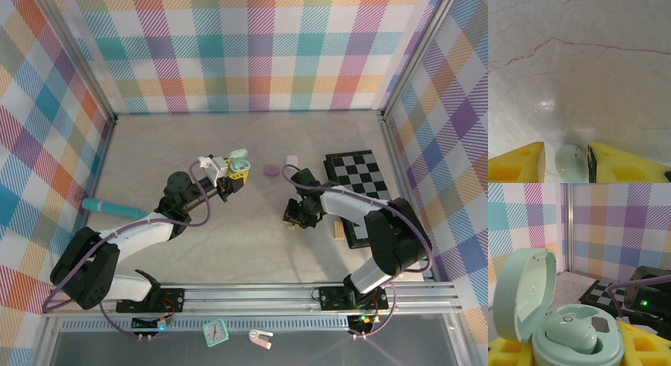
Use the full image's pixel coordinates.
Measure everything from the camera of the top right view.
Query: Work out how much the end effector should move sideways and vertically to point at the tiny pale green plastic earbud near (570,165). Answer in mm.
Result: The horizontal and vertical correction to target the tiny pale green plastic earbud near (570,165) is 2 millimetres right and 9 millimetres down.
